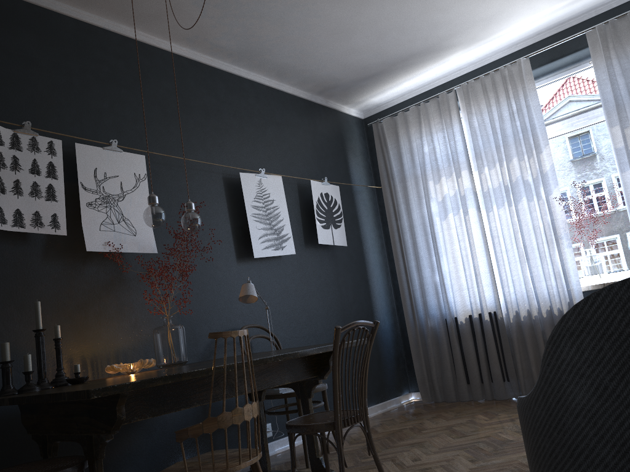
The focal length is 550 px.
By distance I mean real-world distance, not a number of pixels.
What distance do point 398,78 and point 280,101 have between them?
1.16m

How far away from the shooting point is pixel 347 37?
4244mm

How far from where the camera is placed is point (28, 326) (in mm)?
2820

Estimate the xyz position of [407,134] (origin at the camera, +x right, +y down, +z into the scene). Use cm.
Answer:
(89, -107, 527)

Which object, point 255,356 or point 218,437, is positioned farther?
point 218,437

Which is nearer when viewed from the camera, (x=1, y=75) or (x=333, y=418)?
(x=333, y=418)

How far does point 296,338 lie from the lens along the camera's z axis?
432 centimetres

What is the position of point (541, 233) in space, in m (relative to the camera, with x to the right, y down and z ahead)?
(1.84, -0.09, 4.43)

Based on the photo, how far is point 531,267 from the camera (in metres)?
4.44

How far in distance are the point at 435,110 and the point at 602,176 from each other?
5.04 feet

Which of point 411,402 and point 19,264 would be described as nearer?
point 19,264

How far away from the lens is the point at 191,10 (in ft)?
11.9

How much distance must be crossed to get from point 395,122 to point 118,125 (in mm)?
2837

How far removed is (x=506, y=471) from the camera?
263cm

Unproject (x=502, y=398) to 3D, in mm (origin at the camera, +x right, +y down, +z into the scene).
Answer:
(1580, 1299, 4601)

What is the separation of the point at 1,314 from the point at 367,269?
3.29 metres

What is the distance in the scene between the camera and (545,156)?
14.5 feet

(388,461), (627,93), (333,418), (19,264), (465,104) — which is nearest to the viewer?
(333,418)

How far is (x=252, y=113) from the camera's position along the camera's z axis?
450 cm

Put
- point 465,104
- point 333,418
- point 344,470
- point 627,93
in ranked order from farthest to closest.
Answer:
point 465,104, point 627,93, point 333,418, point 344,470

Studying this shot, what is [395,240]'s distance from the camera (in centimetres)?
533

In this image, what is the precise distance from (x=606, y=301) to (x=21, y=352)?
8.95 ft

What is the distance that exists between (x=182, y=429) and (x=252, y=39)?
3.08 meters
